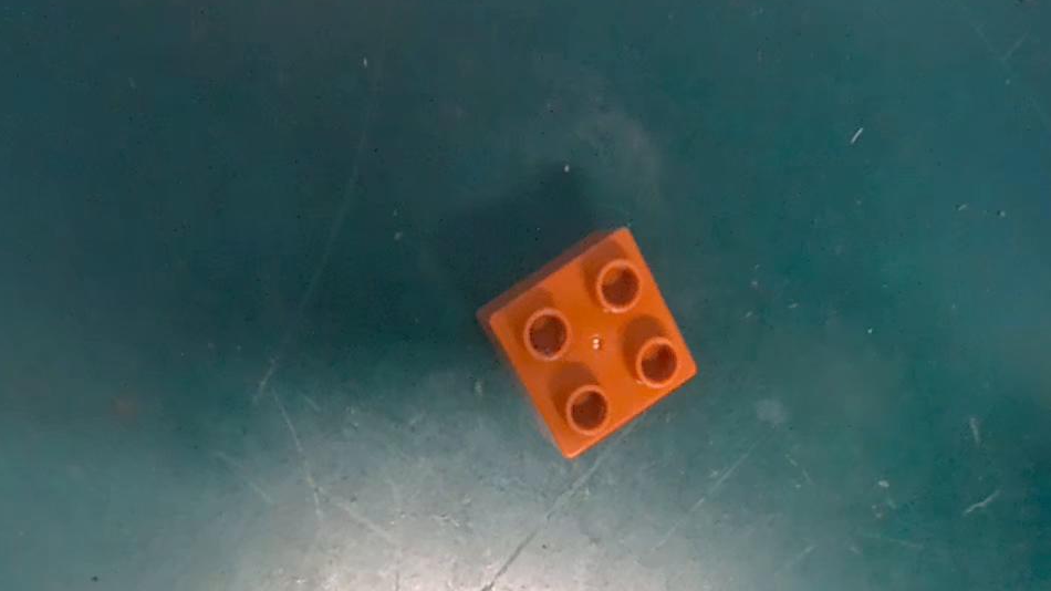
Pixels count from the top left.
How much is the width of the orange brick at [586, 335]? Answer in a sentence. Edge to edge, the orange brick at [586, 335] spans 3.1 cm.
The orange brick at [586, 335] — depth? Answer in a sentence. The orange brick at [586, 335] appears at a camera distance of 14.3 cm.
